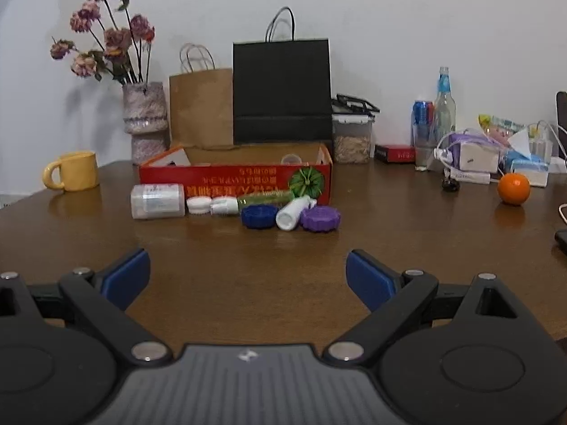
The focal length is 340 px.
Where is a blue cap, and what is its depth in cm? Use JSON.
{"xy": [257, 215], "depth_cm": 45.5}
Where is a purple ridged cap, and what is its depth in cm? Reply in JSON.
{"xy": [319, 219], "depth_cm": 42.7}
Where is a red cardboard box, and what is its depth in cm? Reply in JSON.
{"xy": [239, 170], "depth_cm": 54.1}
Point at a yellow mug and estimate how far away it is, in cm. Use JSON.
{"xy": [77, 166], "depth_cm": 68.2}
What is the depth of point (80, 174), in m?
0.690
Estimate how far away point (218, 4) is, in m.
0.913
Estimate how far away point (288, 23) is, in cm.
88.9
